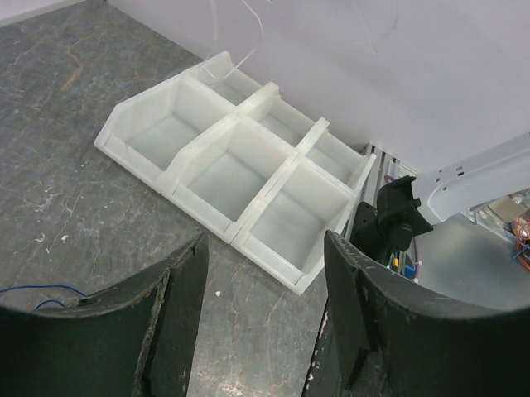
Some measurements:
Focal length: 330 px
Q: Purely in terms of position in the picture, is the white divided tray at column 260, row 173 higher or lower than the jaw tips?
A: higher
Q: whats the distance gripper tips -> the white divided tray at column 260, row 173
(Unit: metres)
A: 0.436
